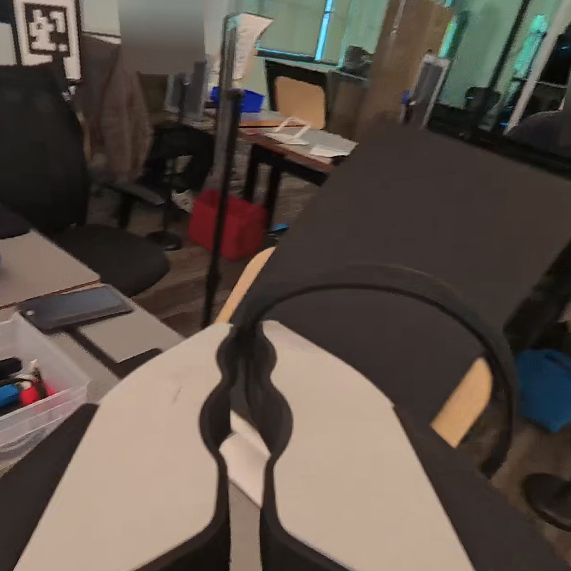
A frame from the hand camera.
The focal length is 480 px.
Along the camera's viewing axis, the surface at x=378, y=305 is 56.9 cm out.
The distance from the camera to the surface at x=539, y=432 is 206.2 cm.
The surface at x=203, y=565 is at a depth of 6.3 cm.
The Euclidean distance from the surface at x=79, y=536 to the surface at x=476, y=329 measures 11.4 cm.
